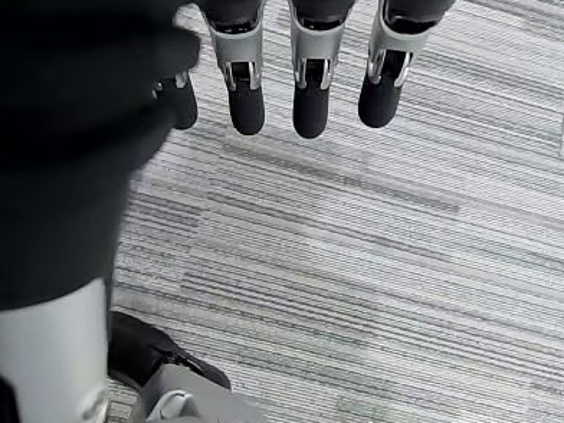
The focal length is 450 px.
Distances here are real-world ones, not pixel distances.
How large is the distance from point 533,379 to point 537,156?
28.5 cm

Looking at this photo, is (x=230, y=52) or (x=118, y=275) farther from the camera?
(x=118, y=275)

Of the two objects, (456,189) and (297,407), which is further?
(456,189)

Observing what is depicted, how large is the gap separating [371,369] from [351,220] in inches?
6.96

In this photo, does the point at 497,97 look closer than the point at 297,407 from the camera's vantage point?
No

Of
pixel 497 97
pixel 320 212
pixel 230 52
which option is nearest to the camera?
pixel 230 52

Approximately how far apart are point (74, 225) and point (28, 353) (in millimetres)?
21

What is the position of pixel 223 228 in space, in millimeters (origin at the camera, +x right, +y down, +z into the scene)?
(-69, 20, 536)

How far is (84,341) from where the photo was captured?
67 millimetres

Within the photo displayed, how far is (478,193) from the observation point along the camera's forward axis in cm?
58.4

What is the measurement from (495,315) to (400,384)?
0.147 m

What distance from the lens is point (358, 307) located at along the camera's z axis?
0.532m

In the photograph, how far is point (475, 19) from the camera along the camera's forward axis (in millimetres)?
644

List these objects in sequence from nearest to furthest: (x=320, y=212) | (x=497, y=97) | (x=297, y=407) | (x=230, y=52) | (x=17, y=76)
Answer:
(x=17, y=76) → (x=230, y=52) → (x=297, y=407) → (x=320, y=212) → (x=497, y=97)

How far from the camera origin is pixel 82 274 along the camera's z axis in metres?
0.061

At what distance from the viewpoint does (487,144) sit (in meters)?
0.602

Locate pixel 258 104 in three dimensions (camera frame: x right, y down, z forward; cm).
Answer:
(-1.0, -4.4, 19.0)

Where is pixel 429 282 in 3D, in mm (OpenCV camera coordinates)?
(180, 87, 550)

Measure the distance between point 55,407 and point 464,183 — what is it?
1.917 feet

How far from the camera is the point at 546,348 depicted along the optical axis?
0.547 metres

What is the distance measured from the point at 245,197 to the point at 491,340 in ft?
1.128

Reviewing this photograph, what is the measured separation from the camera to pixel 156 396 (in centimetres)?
29.4

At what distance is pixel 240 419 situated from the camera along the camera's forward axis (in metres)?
0.280
